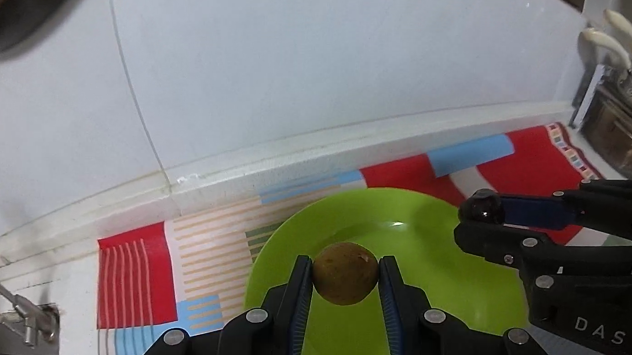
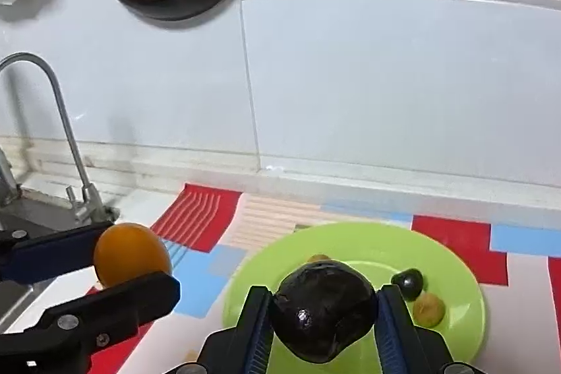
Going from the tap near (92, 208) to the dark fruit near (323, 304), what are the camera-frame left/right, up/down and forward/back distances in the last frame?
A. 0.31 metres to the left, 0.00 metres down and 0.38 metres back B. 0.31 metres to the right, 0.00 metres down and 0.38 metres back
B.
